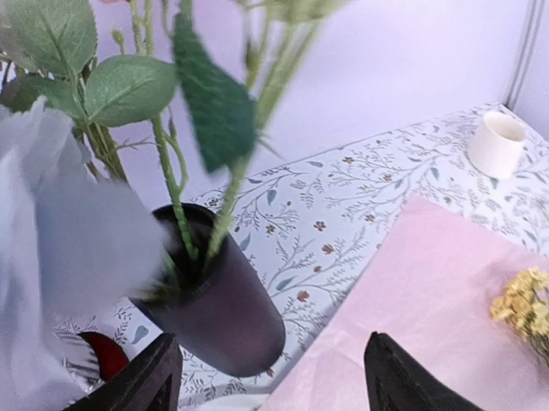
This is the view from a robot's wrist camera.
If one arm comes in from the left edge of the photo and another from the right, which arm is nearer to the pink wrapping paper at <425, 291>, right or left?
right
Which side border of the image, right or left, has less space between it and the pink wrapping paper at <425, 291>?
right
